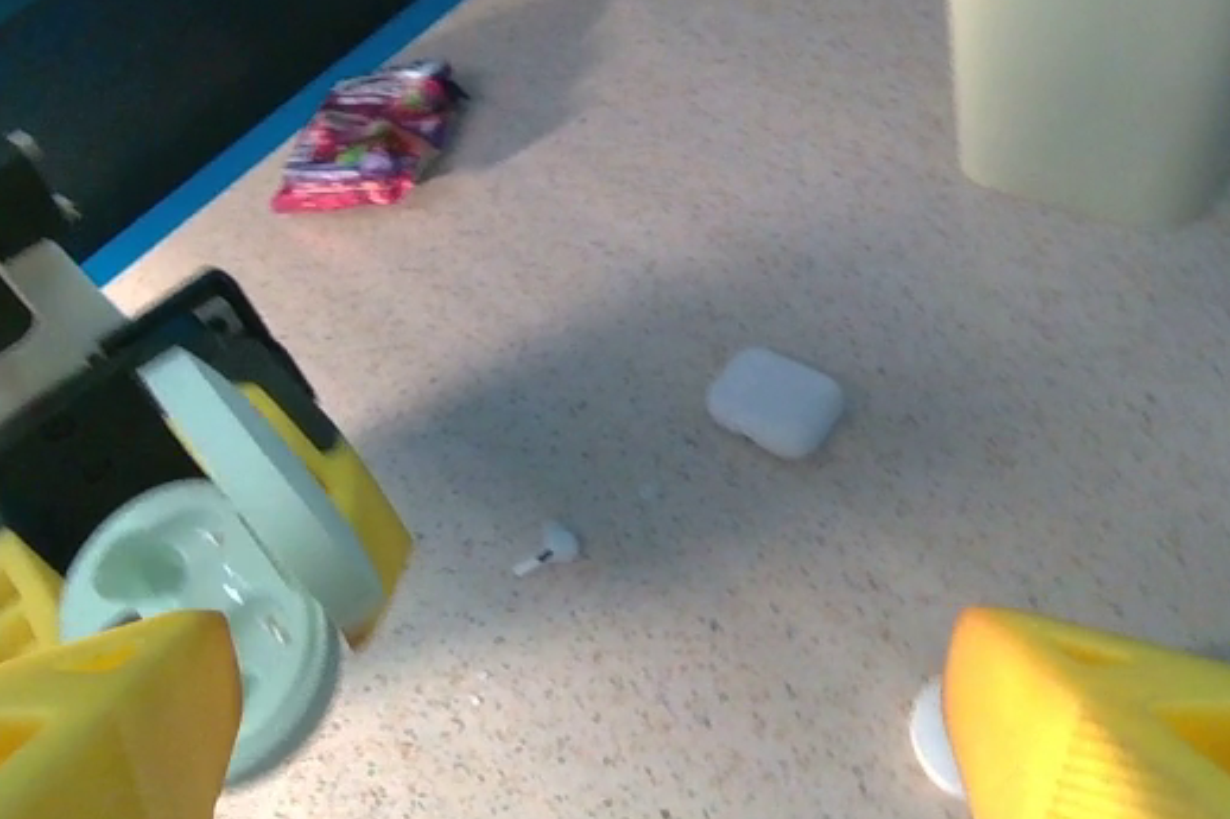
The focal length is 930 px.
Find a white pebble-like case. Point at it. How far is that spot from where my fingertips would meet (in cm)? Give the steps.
Where the fingertips would meet: at (589, 658), depth ≈ 9.3 cm
White pebble-like case: at (775, 400), depth ≈ 42.5 cm
Forward = object depth − fingertip depth = 42.5 − 9.3 = 33.2 cm
Right of the fingertips ≈ 9.0 cm
Down from the fingertips ≈ 0.5 cm
Straight-line distance = √(forward² + right² + down²) = √(33.2² + 9.0² + 0.5²) = 34.4 cm
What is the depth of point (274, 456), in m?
0.15
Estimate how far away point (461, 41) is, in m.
0.75
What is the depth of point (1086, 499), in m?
0.37
